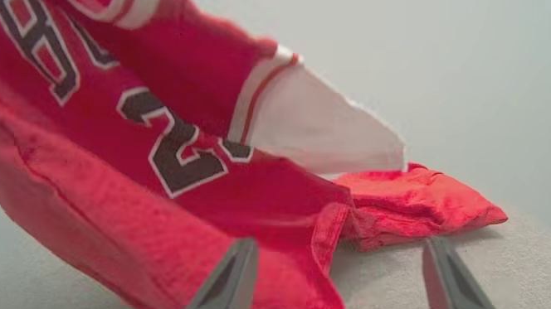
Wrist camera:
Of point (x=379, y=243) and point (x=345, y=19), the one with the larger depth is point (x=345, y=19).
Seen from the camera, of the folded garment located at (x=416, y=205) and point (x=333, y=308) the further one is the folded garment located at (x=416, y=205).
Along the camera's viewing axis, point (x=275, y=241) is 26 cm out.
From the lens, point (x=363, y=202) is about 34 cm away.
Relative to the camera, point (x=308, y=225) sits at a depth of 26 cm.
